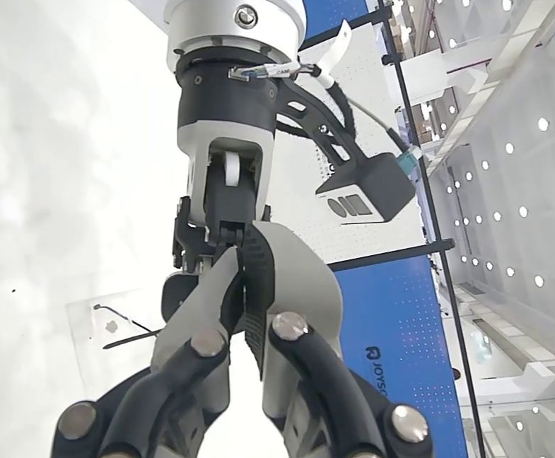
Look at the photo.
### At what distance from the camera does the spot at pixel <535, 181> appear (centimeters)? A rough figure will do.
Around 582 centimeters

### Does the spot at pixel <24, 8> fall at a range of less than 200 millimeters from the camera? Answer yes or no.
No

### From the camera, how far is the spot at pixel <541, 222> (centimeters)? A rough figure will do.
Around 594 centimeters

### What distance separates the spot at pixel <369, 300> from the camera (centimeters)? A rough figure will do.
Around 188 centimeters

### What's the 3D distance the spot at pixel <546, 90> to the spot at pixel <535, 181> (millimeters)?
Around 1541 millimeters

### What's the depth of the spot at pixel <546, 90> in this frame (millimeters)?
Around 4986 millimeters

